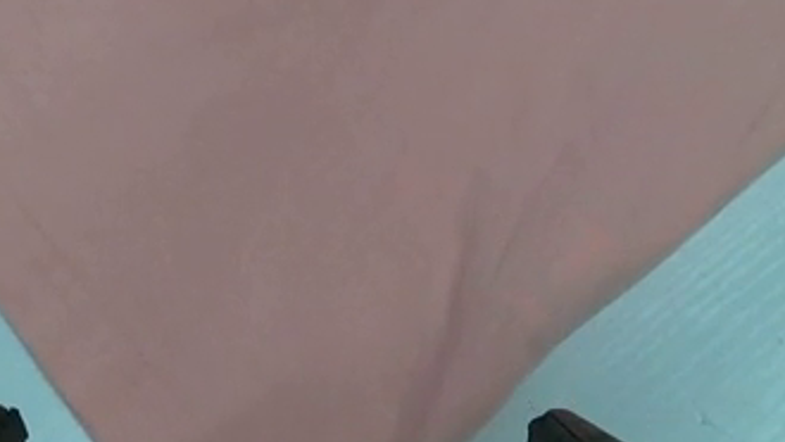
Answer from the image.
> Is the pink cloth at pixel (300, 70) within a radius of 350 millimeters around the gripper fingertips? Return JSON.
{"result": true}
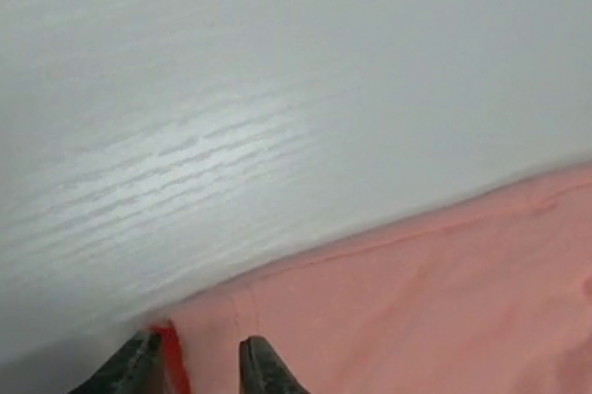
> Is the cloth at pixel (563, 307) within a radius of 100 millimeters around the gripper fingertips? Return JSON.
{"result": false}
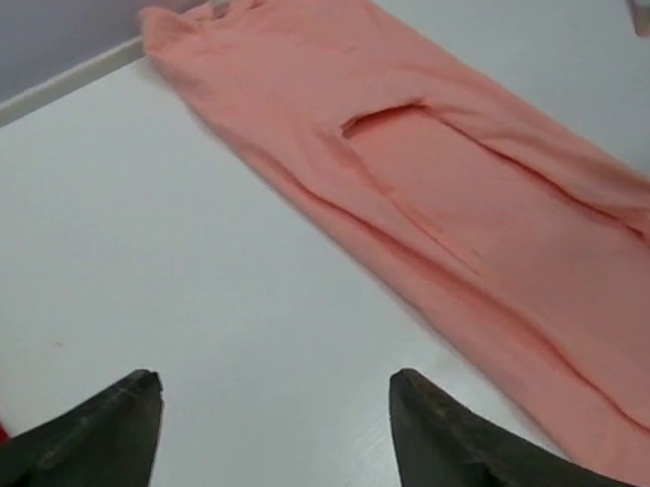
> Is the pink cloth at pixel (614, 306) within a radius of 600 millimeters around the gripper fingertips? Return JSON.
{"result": true}
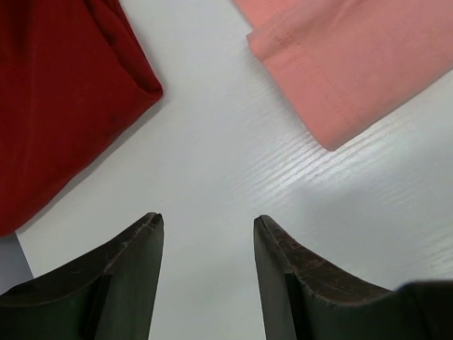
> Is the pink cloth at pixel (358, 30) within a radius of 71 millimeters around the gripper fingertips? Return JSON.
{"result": false}
